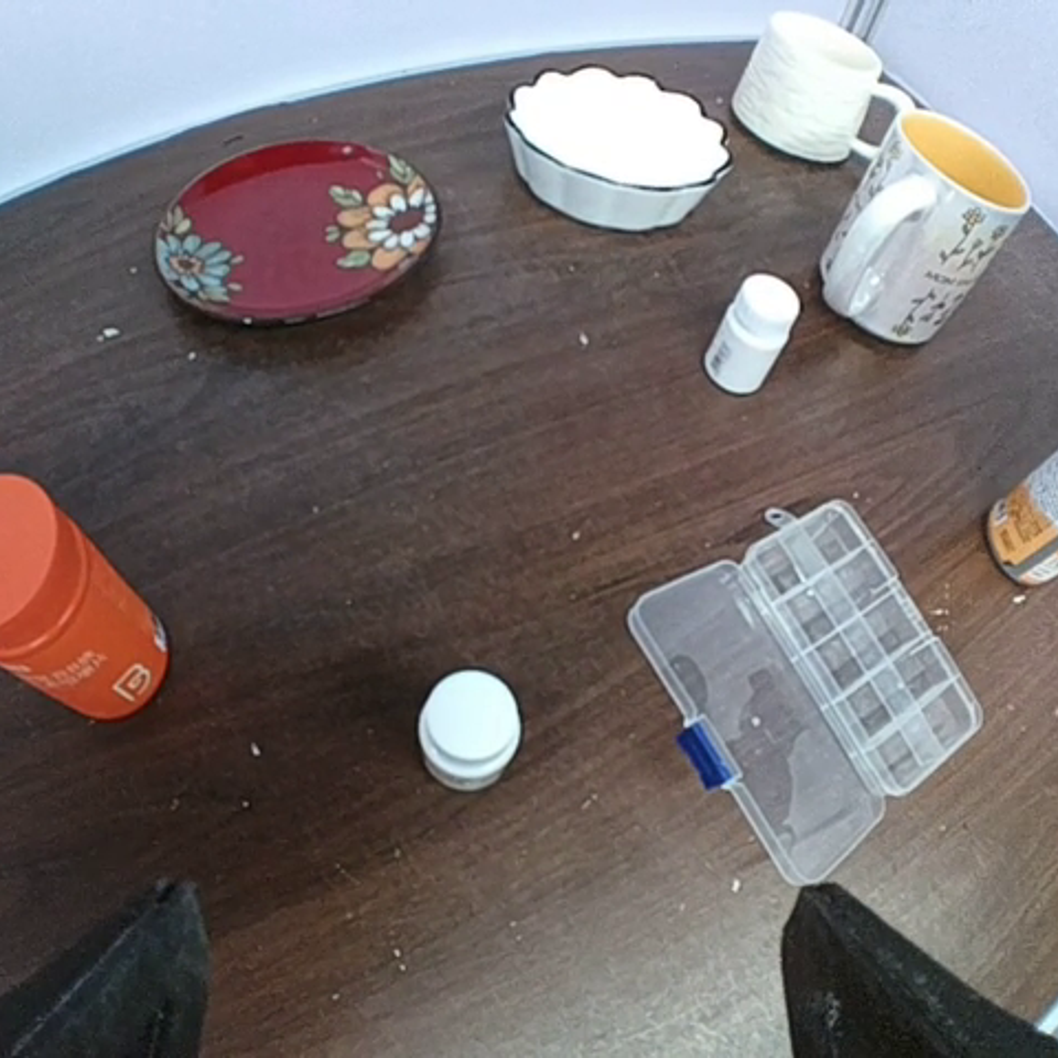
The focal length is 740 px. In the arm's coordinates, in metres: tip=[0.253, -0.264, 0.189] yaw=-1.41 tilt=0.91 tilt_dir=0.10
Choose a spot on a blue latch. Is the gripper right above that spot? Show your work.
Blue latch: at (693, 739)
Spot straight below the gripper: (456, 918)
Offset right in the image ≈ 0.085 m
Offset up in the image ≈ 0.064 m
Image right, in the arm's axes = (cos(yaw), sin(yaw)) = (cos(-1.41), sin(-1.41)) = (0.160, -0.987)
Image up, in the arm's axes = (-sin(yaw), cos(yaw)) = (0.987, 0.160)
Move = offset right · image right + offset up · image up = 0.085 · (0.160, -0.987) + 0.064 · (0.987, 0.160) = (0.077, -0.074) m
Goal = tip + move = (0.253, -0.264) + (0.077, -0.074) = (0.330, -0.338) m
Distance to move = √(0.077² + (-0.074)²) = 0.107 m
Lined up (within 0.02 m)? 0.107 ≥ 0.02, so no
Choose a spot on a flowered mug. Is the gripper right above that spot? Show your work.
Flowered mug: at (937, 203)
Spot straight below the gripper: (456, 918)
Offset right in the image ≈ 0.228 m
Offset up in the image ≈ 0.299 m
Image right, in the arm's axes = (cos(yaw), sin(yaw)) = (cos(-1.41), sin(-1.41)) = (0.160, -0.987)
Image up, in the arm's axes = (-sin(yaw), cos(yaw)) = (0.987, 0.160)
Move = offset right · image right + offset up · image up = 0.228 · (0.160, -0.987) + 0.299 · (0.987, 0.160) = (0.332, -0.177) m
Goal = tip + move = (0.253, -0.264) + (0.332, -0.177) = (0.585, -0.441) m
Distance to move = √(0.332² + (-0.177)²) = 0.376 m
Lined up (within 0.02 m)? 0.376 ≥ 0.02, so no
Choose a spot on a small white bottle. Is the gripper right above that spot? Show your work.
Small white bottle: at (757, 329)
Spot straight below the gripper: (456, 918)
Offset right in the image ≈ 0.132 m
Offset up in the image ≈ 0.247 m
Image right, in the arm's axes = (cos(yaw), sin(yaw)) = (cos(-1.41), sin(-1.41)) = (0.160, -0.987)
Image up, in the arm's axes = (-sin(yaw), cos(yaw)) = (0.987, 0.160)
Move = offset right · image right + offset up · image up = 0.132 · (0.160, -0.987) + 0.247 · (0.987, 0.160) = (0.265, -0.091) m
Goal = tip + move = (0.253, -0.264) + (0.265, -0.091) = (0.518, -0.355) m
Distance to move = √(0.265² + (-0.091)²) = 0.280 m
Lined up (within 0.02 m)? 0.280 ≥ 0.02, so no
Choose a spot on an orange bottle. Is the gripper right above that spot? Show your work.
Orange bottle: at (12, 578)
Spot straight below the gripper: (456, 918)
Offset right in the image ≈ -0.132 m
Offset up in the image ≈ 0.079 m
Image right, in the arm's axes = (cos(yaw), sin(yaw)) = (cos(-1.41), sin(-1.41)) = (0.160, -0.987)
Image up, in the arm's axes = (-sin(yaw), cos(yaw)) = (0.987, 0.160)
Move = offset right · image right + offset up · image up = -0.132 · (0.160, -0.987) + 0.079 · (0.987, 0.160) = (0.057, 0.143) m
Goal = tip + move = (0.253, -0.264) + (0.057, 0.143) = (0.310, -0.121) m
Distance to move = √(0.057² + 0.143²) = 0.154 m
Lined up (within 0.02 m)? 0.154 ≥ 0.02, so no
